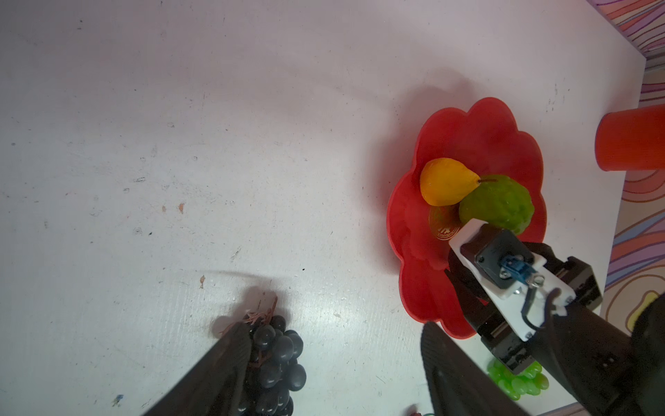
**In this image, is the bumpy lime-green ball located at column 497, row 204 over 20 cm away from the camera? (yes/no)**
Yes.

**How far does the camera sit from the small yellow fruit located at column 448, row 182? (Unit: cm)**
24.7 cm.

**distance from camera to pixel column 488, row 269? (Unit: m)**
0.173 m.

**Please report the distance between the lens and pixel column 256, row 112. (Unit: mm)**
214 mm.

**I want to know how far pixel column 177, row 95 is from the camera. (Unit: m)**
0.190 m.

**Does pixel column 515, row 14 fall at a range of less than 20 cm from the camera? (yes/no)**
No.

